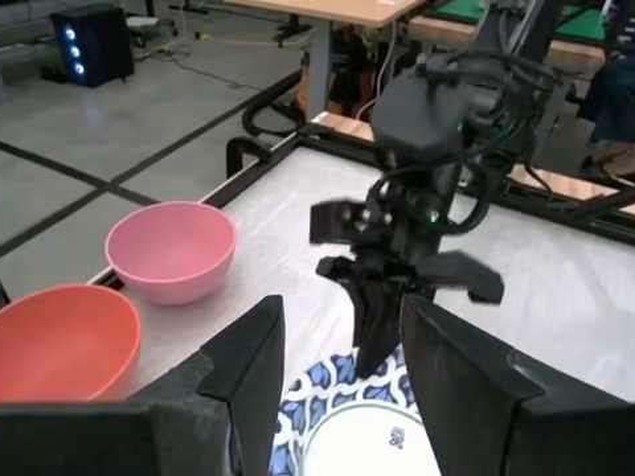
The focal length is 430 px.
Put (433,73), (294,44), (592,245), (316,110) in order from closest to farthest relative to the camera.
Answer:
1. (433,73)
2. (592,245)
3. (316,110)
4. (294,44)

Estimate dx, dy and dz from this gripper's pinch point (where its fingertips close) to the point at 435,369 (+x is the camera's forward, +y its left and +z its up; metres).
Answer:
(-0.025, -0.017, -0.005)

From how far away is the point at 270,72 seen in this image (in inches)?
174.20

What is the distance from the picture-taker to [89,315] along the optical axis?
43.3 cm

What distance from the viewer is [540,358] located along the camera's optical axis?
1.631ft

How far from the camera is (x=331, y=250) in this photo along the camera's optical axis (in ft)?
2.09

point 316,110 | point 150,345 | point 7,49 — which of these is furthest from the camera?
point 7,49

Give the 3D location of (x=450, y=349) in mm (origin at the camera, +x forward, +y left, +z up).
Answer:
(78, -24, -20)

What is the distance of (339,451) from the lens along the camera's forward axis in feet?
1.04

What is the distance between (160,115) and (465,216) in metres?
3.17

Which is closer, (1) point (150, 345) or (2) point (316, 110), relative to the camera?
(1) point (150, 345)

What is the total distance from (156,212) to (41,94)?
3.82 metres

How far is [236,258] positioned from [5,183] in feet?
8.21

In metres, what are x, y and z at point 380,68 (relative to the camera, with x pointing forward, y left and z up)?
(2.957, -0.427, 1.165)

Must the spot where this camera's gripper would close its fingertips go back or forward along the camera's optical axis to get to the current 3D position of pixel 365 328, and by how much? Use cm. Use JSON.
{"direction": "forward", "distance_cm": 23.4}

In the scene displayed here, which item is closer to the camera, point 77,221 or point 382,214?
point 382,214

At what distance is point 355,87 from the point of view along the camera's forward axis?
2.97 m

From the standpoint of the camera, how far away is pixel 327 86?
2539 mm

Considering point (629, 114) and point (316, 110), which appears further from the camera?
point (316, 110)

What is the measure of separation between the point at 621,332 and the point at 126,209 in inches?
88.81

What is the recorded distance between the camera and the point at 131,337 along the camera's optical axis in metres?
0.41

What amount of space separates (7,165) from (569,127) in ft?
12.22

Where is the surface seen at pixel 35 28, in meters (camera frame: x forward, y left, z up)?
(3.739, 2.538, 1.883)

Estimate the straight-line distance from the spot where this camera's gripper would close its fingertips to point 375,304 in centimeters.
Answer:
23.5

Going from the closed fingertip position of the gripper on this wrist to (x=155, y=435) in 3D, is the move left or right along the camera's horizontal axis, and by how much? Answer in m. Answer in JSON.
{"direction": "left", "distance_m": 0.020}

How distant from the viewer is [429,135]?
0.970 ft

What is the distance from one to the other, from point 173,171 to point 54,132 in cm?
107.4
